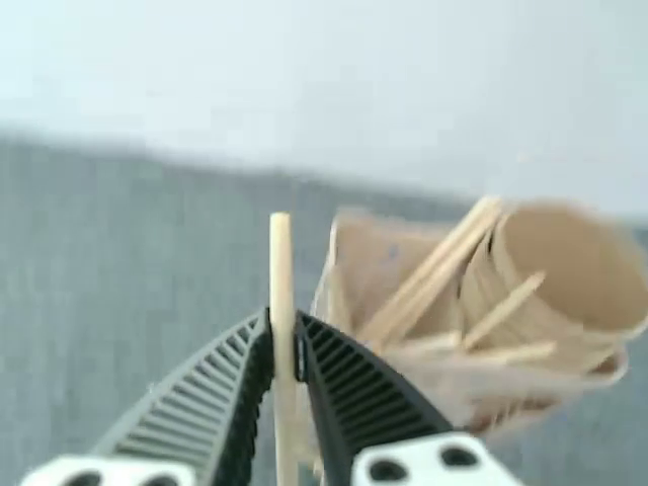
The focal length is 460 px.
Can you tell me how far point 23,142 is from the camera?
1.439ft

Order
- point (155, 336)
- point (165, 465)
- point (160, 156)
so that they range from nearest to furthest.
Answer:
point (165, 465) → point (155, 336) → point (160, 156)

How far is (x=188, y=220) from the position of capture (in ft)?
1.378

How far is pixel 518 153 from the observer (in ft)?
1.611

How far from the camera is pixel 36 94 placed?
18.38 inches

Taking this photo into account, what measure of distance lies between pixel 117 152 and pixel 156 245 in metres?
0.123

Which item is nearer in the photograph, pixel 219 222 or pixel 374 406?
pixel 374 406

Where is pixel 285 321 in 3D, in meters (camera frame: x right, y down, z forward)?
(-0.010, 0.020, 0.123)

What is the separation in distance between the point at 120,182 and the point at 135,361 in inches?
7.27

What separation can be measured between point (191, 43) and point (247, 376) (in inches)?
15.34

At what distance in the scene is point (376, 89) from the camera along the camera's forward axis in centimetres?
43.7

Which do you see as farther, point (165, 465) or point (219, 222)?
point (219, 222)

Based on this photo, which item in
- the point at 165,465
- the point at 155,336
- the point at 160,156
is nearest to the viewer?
the point at 165,465

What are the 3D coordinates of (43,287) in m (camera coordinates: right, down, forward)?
(-0.219, 0.032, 0.358)

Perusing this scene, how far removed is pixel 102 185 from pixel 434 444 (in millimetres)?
425

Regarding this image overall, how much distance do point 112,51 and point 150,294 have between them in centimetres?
23.4

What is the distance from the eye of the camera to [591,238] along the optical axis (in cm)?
23.1

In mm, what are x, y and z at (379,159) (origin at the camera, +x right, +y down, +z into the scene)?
(60, -94, 494)

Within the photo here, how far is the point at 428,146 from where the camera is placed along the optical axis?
48.3 cm

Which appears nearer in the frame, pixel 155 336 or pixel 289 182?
pixel 155 336

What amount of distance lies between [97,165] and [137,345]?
0.199 meters

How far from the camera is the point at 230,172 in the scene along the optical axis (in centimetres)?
46.6

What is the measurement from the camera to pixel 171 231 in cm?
40.9
